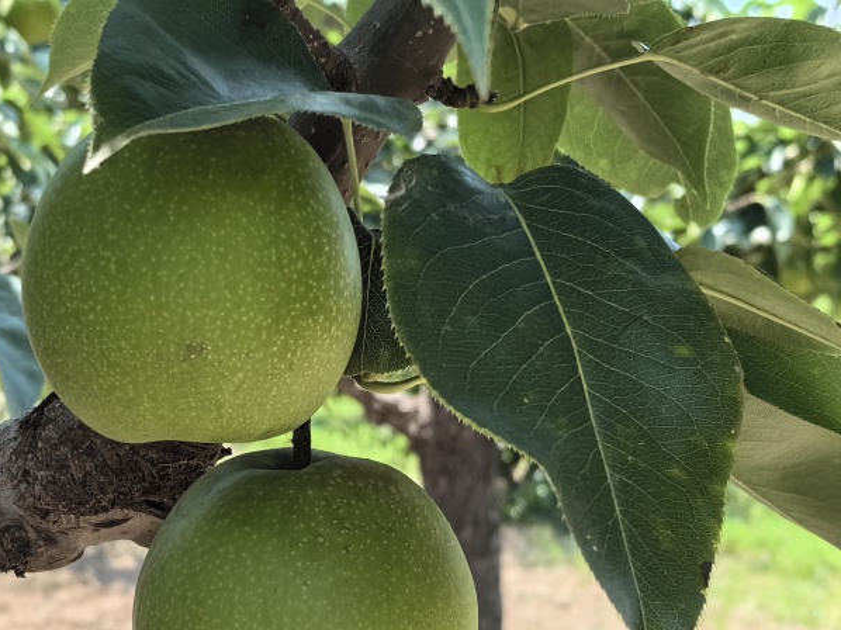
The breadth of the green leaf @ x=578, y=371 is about 2 inches.
